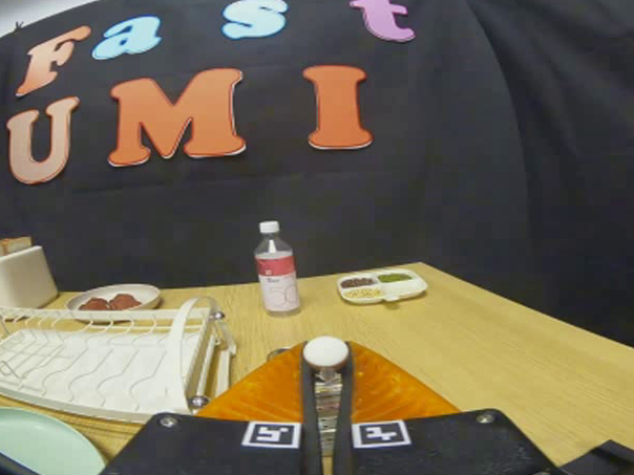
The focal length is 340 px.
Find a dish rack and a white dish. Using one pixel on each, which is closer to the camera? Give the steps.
Dish rack: pixel (100, 364), depth: about 33.1 cm
White dish: pixel (394, 290), depth: about 57.2 cm
Depths: 33.1 < 57.2
Closer to the camera: dish rack
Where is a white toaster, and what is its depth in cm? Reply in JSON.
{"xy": [25, 288], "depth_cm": 49.6}
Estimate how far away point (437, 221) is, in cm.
81.8
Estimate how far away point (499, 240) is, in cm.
81.3
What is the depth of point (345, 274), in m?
0.785
